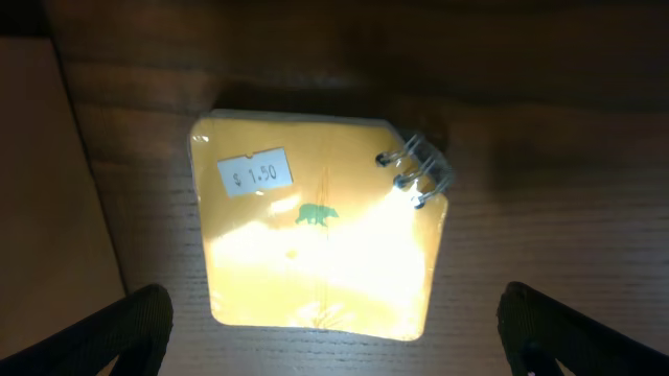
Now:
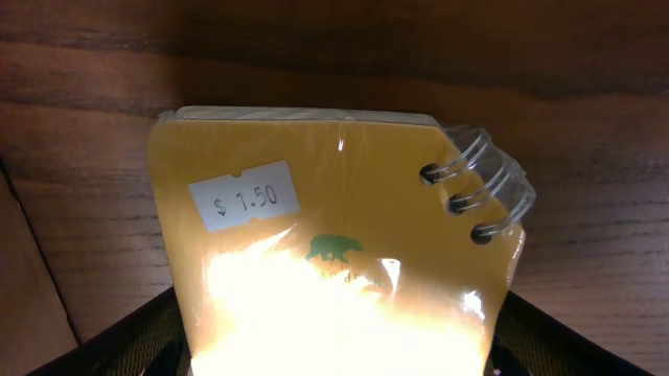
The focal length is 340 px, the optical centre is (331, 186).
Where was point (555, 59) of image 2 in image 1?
[480, 79]
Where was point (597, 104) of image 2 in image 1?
[513, 112]
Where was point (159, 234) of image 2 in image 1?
[193, 203]
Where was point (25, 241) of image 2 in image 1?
[96, 208]
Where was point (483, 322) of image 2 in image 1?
[428, 266]
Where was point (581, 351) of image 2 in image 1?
on the gripper
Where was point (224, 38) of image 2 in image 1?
[248, 62]
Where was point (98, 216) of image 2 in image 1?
[150, 190]
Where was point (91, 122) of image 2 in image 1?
[151, 120]
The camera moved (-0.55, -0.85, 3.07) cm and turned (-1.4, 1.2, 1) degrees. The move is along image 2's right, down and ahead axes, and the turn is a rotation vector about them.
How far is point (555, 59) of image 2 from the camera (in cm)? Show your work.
Match in image 1: (480, 79)
Lens distortion: small
Without the rotation = (480, 79) rotated by (1.4, -1.2, -1) degrees = (471, 68)
Shift in x = 471 - 555 = -84 px
Pixels from centre = 471 - 331 = 140 px
Depth = (focal length * move right - pixels from centre * move ahead) / shift = (340 * (-0.55) - 140 * 3.07) / (-84) = (-187 - 429.8) / (-84) = -616.8 / (-84) = 7.3 cm
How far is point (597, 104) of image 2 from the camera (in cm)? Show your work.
Match in image 1: (513, 112)
Lens distortion: small
Without the rotation = (513, 112) rotated by (1.4, -1.2, -1) degrees = (504, 101)
Shift in x = 504 - 597 = -93 px
Pixels from centre = 504 - 331 = 173 px
Depth = (focal length * move right - pixels from centre * move ahead) / shift = (340 * (-0.55) - 173 * 3.07) / (-93) = (-187 - 531.11) / (-93) = -718.11 / (-93) = 7.7 cm
